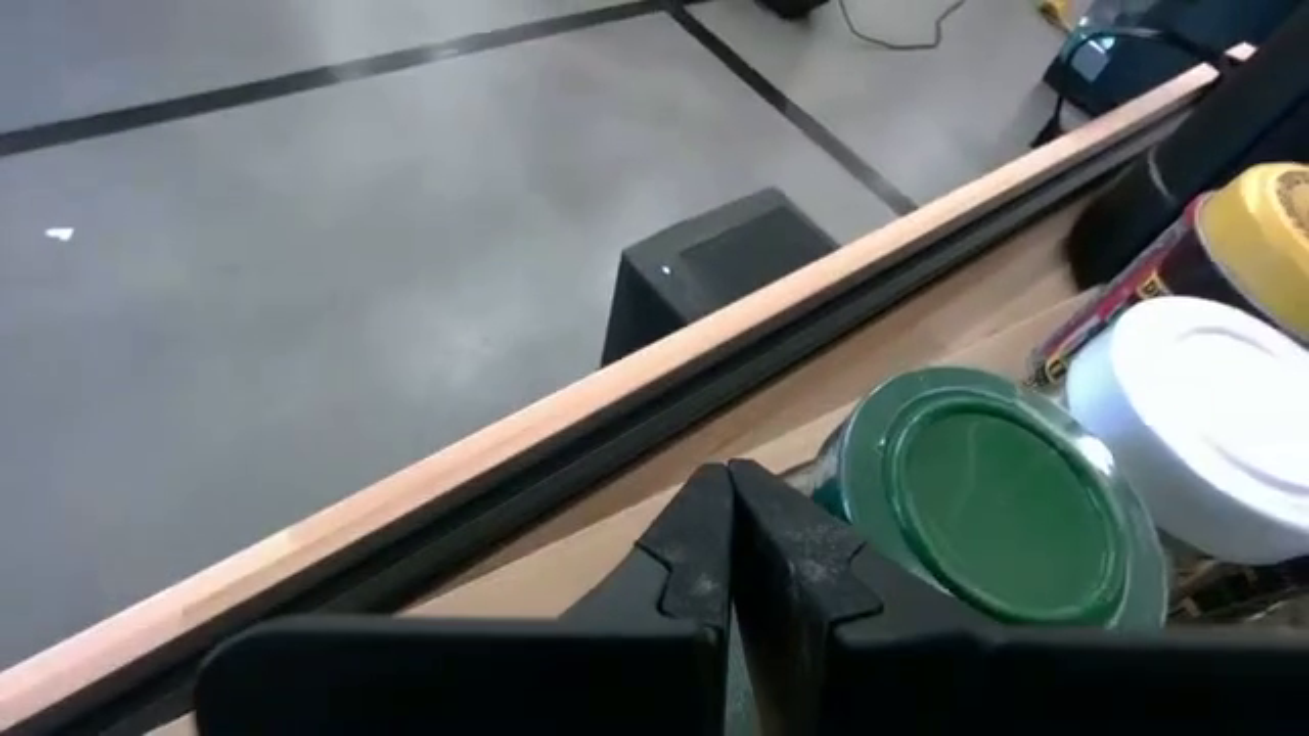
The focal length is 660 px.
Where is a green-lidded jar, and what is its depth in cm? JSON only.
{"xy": [966, 473], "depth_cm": 9.1}
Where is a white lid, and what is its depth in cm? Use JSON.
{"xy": [1189, 381], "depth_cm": 10.5}
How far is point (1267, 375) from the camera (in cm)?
11.0
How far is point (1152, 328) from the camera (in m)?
0.112
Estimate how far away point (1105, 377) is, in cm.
10.8
